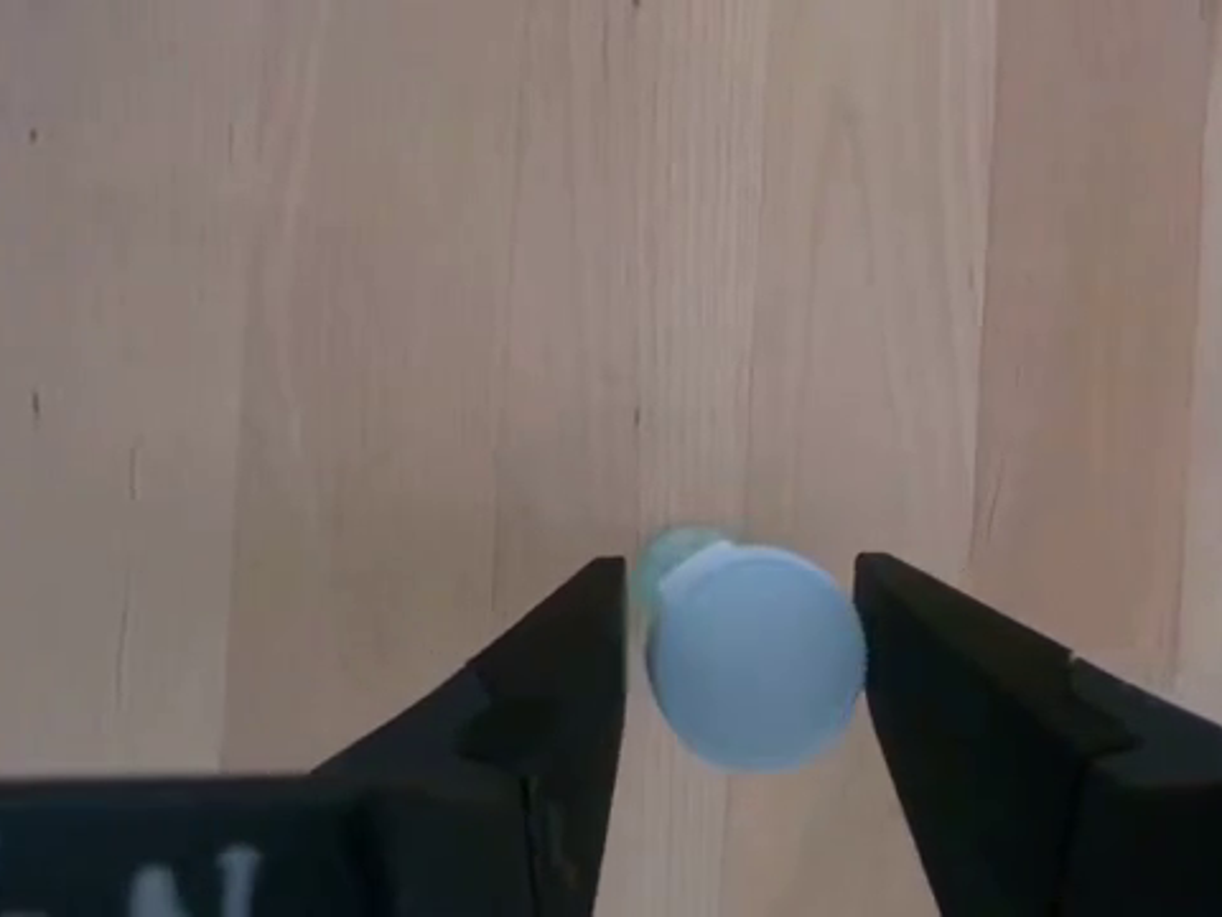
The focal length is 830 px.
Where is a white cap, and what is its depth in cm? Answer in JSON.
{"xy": [754, 632], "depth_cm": 9.6}
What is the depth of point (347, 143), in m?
0.154
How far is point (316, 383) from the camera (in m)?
0.153
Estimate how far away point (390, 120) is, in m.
0.154
